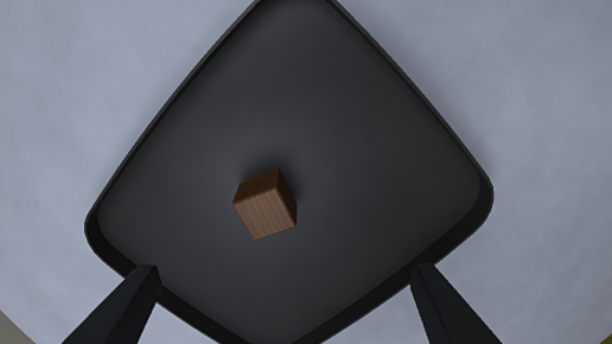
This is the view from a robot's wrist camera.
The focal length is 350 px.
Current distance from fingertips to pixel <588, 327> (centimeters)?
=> ~44.0cm.
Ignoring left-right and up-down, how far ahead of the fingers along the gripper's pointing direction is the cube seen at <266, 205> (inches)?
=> ~3.0in.
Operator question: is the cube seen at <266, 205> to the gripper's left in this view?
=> Yes.
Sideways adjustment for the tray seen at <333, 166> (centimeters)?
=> Right 2.6cm.
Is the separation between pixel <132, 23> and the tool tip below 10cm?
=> No.
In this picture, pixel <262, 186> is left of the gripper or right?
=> Left.
